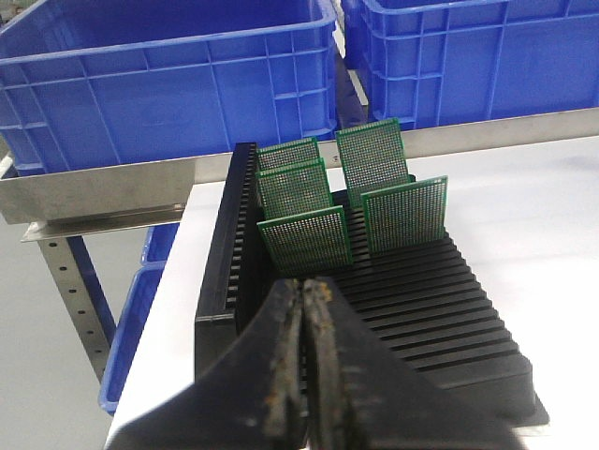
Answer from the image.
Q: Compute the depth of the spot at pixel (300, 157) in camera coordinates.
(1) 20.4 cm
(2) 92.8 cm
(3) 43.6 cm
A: 3
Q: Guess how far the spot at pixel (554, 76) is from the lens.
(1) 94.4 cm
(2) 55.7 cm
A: 2
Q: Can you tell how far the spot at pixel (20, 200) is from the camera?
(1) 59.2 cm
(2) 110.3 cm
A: 1
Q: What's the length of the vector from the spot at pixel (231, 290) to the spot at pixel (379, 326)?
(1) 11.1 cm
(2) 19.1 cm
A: 1
